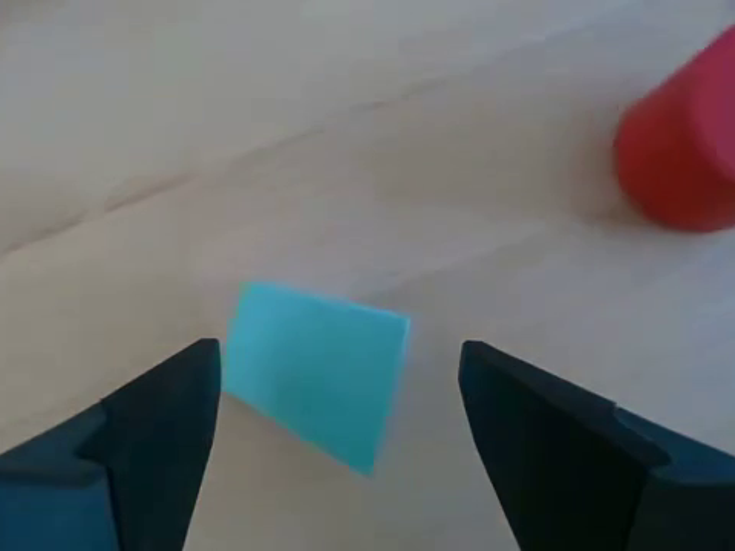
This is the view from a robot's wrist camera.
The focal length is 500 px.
compared to the red block located at <708, 146>, the flat pale teal block located at <316, 375> is more to the left in this shot.
In image terms, the vertical direction the red block located at <708, 146> must move to reach the flat pale teal block located at <316, 375> is down.
